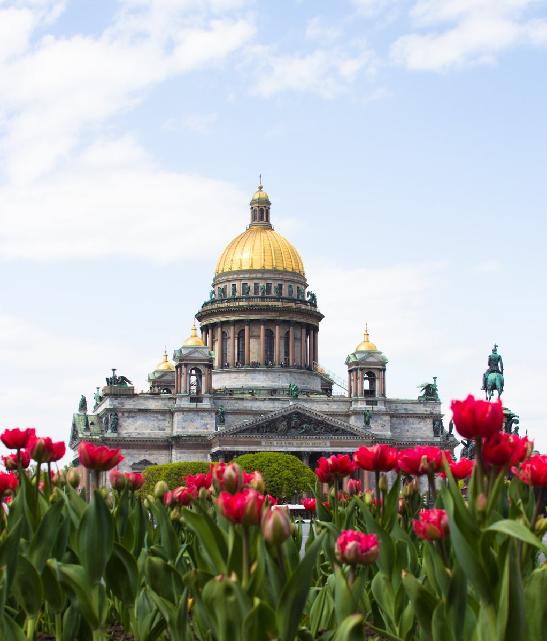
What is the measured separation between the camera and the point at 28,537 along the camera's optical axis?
900cm

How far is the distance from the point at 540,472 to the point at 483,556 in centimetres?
120

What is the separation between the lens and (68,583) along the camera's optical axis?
810 centimetres

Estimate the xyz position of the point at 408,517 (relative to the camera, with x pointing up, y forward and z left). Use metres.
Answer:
(-2.13, 10.83, -1.45)

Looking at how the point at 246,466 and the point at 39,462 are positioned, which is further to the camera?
the point at 246,466

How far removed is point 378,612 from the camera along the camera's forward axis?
9.72 metres

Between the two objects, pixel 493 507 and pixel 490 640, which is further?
pixel 493 507

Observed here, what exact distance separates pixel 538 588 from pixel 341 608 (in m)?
1.33

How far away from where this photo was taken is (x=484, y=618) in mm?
6516

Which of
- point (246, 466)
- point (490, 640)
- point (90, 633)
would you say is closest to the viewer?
point (490, 640)

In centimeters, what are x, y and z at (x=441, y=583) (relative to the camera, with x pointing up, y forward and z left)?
(-187, 715, -120)

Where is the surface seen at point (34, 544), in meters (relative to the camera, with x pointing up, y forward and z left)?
(-1.85, 8.27, 1.97)

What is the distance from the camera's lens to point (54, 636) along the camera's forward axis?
946 cm

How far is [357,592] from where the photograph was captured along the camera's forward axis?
7.31 metres

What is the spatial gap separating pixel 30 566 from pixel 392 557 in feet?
10.1

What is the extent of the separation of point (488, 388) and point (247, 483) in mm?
42197

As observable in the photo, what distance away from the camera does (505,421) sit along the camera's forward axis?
4691 cm

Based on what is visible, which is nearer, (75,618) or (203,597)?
(203,597)

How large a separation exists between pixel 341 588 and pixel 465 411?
153 centimetres

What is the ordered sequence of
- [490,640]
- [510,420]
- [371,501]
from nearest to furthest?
1. [490,640]
2. [371,501]
3. [510,420]

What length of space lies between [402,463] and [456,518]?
2.49 metres

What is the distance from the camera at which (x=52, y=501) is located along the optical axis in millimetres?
10633

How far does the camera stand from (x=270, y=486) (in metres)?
75.8
